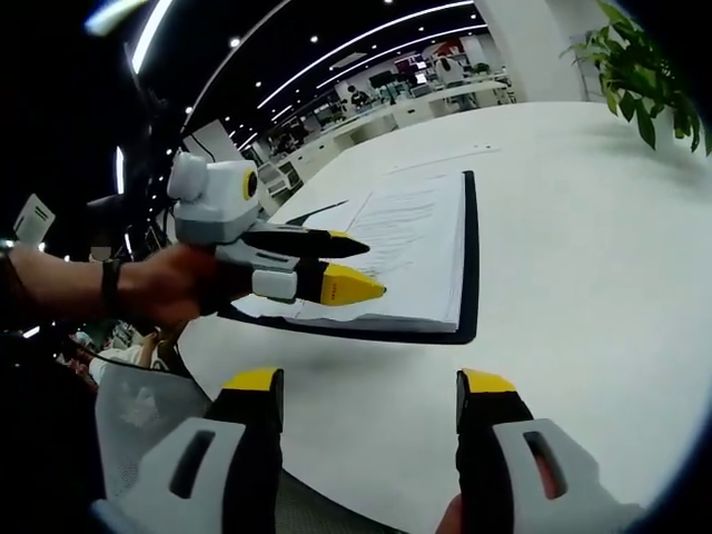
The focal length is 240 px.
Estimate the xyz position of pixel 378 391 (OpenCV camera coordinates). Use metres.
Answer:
(0.012, 0.096, 0.173)

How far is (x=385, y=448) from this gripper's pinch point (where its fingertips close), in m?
0.067

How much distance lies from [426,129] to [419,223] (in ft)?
2.183

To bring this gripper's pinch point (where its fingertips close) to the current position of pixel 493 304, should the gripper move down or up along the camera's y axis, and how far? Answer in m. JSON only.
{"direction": "up", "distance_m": 0.034}

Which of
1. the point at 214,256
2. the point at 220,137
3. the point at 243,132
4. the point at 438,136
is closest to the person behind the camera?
the point at 214,256

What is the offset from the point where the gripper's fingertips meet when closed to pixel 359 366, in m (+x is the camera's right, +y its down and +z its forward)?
(-0.008, 0.022, 0.073)

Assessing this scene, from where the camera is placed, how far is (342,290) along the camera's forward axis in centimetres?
16.9

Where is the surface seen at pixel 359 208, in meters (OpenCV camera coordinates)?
(-0.009, -0.119, 0.427)

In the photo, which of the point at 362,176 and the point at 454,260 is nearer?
the point at 454,260

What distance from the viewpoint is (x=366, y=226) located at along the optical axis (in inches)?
14.13

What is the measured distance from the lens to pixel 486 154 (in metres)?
0.387

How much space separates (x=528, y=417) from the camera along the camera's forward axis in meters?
0.054

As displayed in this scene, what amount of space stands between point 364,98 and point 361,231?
6091 millimetres

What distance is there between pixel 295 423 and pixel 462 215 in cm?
30.1

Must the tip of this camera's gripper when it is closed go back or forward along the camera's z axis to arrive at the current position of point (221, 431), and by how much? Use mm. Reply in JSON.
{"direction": "back", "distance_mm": 75}

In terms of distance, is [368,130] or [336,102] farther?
[336,102]

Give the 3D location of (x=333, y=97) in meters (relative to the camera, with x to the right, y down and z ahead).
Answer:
(-0.776, -4.335, 4.619)

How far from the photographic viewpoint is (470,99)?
3221 millimetres

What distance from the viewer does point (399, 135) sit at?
0.851 meters

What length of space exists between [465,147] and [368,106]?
19.167 feet

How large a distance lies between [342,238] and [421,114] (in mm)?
2282

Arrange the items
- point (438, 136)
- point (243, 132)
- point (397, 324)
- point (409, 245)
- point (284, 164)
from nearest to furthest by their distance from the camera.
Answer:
1. point (397, 324)
2. point (409, 245)
3. point (438, 136)
4. point (284, 164)
5. point (243, 132)

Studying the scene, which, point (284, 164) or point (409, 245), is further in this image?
point (284, 164)

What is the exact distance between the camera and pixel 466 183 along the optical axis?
0.338 meters

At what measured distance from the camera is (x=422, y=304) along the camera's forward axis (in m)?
0.202

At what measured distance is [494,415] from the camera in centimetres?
6.2

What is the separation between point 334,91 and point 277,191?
362.3 centimetres
